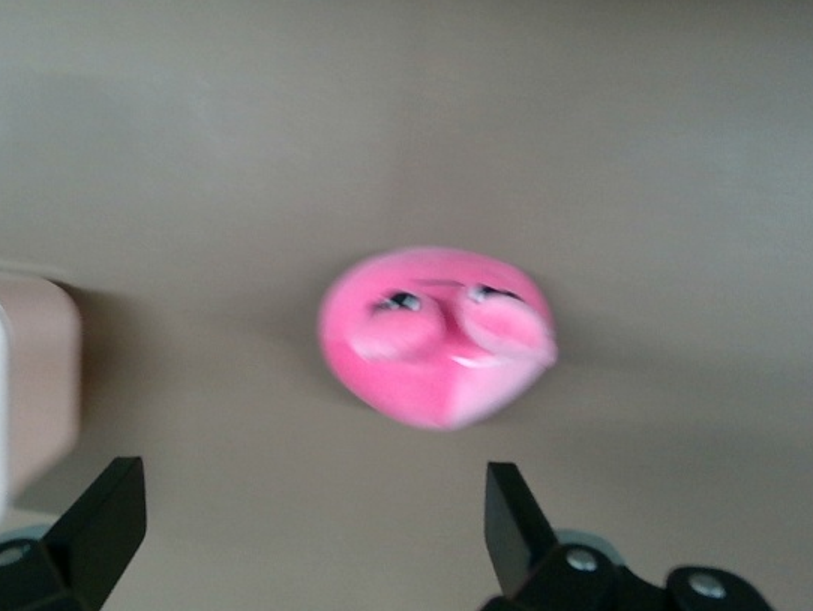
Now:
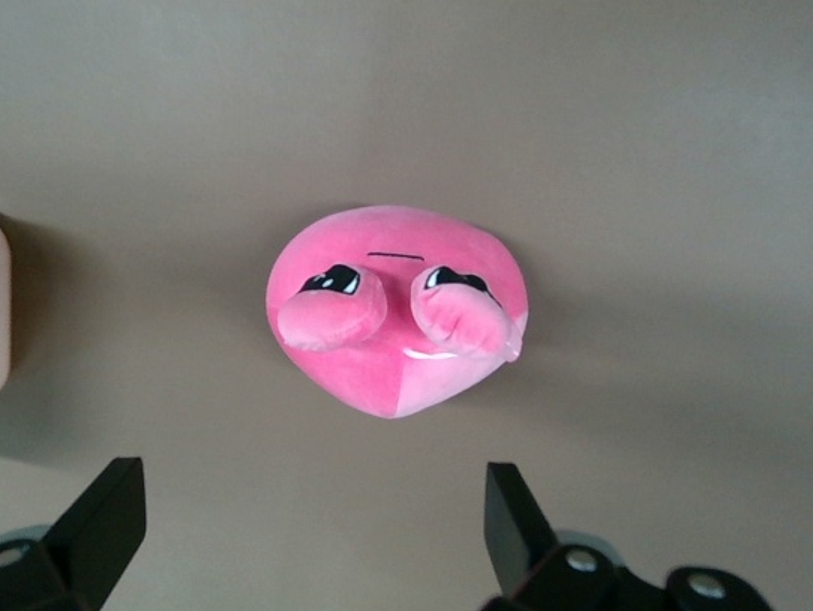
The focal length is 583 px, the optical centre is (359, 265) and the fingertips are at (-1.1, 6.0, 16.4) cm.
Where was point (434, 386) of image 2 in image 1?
[485, 393]
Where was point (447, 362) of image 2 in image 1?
[495, 370]
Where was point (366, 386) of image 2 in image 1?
[425, 397]
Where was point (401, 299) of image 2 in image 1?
[450, 317]
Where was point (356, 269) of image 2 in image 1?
[411, 293]
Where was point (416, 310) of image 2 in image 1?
[469, 322]
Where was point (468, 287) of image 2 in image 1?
[512, 299]
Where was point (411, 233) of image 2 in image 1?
[449, 265]
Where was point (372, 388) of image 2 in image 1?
[431, 398]
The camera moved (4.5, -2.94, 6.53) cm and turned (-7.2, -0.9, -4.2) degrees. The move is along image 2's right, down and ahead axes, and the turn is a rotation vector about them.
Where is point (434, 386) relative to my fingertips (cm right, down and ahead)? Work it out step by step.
In image 1: (485, 393)
Lens distortion: small
Without the rotation = (485, 393) rotated by (7.2, 0.9, 4.2) degrees = (485, 327)
Shift in y = 327 - 386 = -59 px
Pixels from centre = 327 - 265 = 62 px
Depth = (focal length * move down - pixels from centre * move ahead) / shift = (583 * (-2.94) - 62 * 6.53) / (-59) = (-1714.02 - 404.86) / (-59) = -2118.88 / (-59) = 35.9 cm
Right of the camera = (x - centre x) * depth / focal length = (434 - 359) * 35.9 / 583 = 4.6 cm
Down from the camera = (y - centre y) * depth / focal length = (386 - 265) * 35.9 / 583 = 7.5 cm
From the fingertips = (right, down, depth) - fingertips = (4.6, 7.5, 35.9) - (-1.1, 6.0, 16.4) = (5.7, 1.5, 19.5) cm
Is that point where the fingertips would close? no
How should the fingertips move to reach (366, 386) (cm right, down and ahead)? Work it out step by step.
In image 1: (425, 397)
Lens distortion: small
Without the rotation = (425, 397) rotated by (7.2, 0.9, 4.2) degrees = (426, 327)
Shift in x = 426 - 366 = 60 px
Pixels from centre = 426 - 359 = 67 px
Depth = (focal length * move right - pixels from centre * move ahead) / shift = (583 * 4.5 - 67 * 6.53) / 60 = (2623.5 - 437.51) / 60 = 2185.99 / 60 = 36.4 cm
Right of the camera = (x - centre x) * depth / focal length = (366 - 359) * 36.4 / 583 = 0.4 cm
Down from the camera = (y - centre y) * depth / focal length = (386 - 265) * 36.4 / 583 = 7.6 cm
From the fingertips = (right, down, depth) - fingertips = (0.4, 7.6, 36.4) - (-1.1, 6.0, 16.4) = (1.5, 1.6, 20.0) cm
Is that point where the fingertips would close? no
